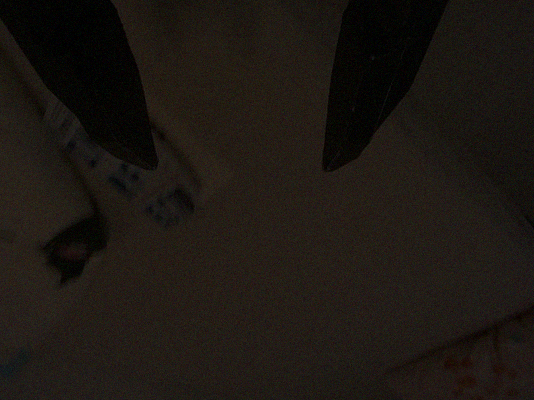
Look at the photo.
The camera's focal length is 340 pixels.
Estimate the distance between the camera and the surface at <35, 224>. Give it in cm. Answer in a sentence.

The distance from the camera to the surface at <35, 224> comes out to 36.8 centimetres.

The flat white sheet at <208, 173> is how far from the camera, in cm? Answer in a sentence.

The photo places the flat white sheet at <208, 173> at a depth of 40.3 centimetres.

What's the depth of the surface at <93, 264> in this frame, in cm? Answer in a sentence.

The photo places the surface at <93, 264> at a depth of 48.7 centimetres.

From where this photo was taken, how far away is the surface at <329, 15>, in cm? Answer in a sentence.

The range from the camera to the surface at <329, 15> is 35.6 centimetres.

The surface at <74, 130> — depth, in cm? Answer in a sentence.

The camera is separated from the surface at <74, 130> by 36.8 centimetres.

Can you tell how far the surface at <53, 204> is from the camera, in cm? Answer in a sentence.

The z-distance from the camera to the surface at <53, 204> is 37.1 centimetres.

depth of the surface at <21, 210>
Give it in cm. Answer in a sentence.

The camera depth at the surface at <21, 210> is 35.7 centimetres.

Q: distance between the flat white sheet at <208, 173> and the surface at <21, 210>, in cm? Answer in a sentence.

The distance separating the flat white sheet at <208, 173> and the surface at <21, 210> is roughly 19.8 centimetres.

